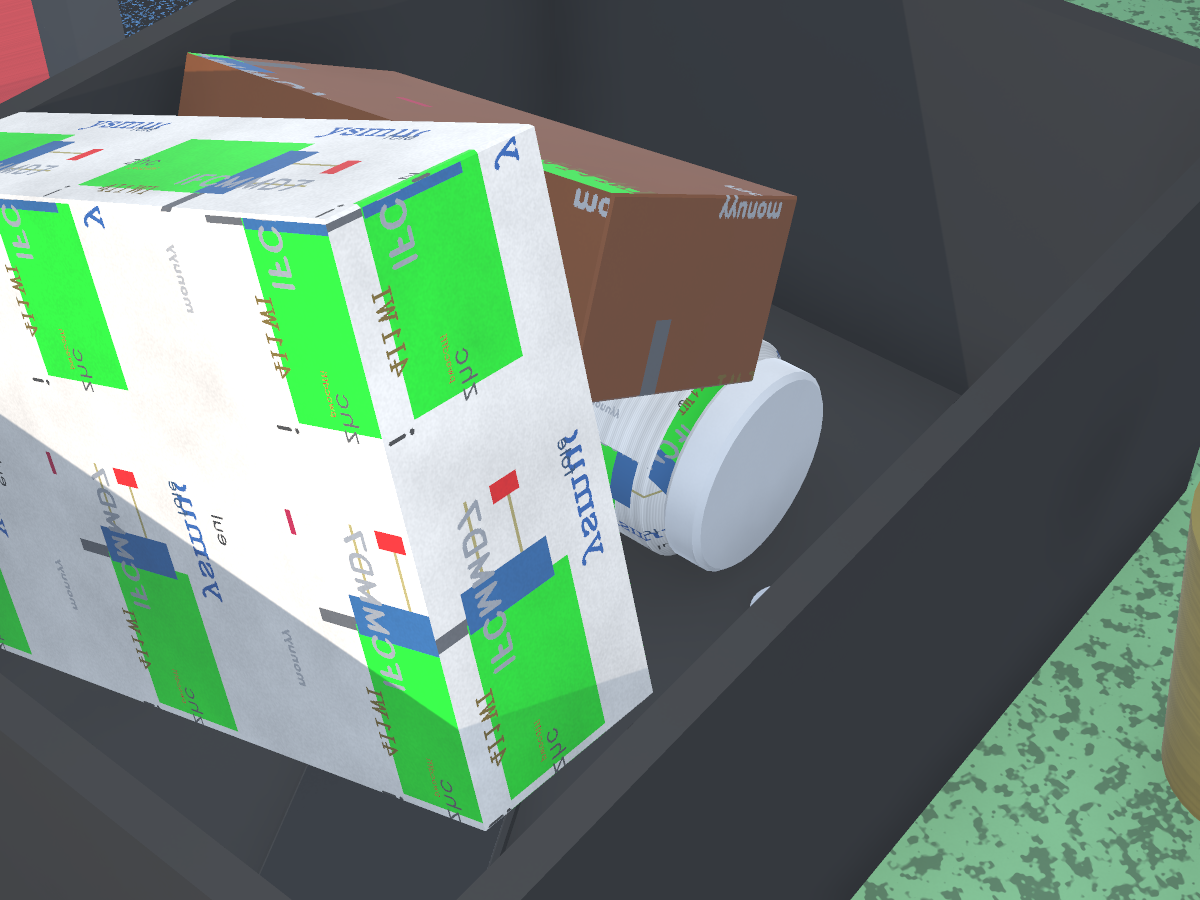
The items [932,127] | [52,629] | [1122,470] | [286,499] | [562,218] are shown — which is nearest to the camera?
[286,499]

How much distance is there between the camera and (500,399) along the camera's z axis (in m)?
0.408

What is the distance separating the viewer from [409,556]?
39.5 cm

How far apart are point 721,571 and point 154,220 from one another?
0.285 meters

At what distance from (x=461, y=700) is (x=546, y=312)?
90 millimetres

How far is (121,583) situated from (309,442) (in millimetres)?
115

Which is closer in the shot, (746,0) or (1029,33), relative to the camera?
(1029,33)

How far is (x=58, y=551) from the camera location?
1.654ft

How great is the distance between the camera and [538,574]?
1.396 feet

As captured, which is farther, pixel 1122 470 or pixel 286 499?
pixel 1122 470

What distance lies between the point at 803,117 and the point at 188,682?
32.1 centimetres

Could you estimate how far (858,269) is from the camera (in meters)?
0.698

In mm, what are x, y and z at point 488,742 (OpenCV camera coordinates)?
(-26, 67, 420)

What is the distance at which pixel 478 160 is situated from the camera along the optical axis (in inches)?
15.47

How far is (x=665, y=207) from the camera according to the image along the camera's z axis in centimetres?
49.3

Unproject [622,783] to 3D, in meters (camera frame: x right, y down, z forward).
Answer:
(0.004, 0.066, 0.363)

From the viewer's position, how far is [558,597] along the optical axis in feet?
1.417

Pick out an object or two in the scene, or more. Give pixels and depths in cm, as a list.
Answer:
- box (310, 445): 40.1 cm
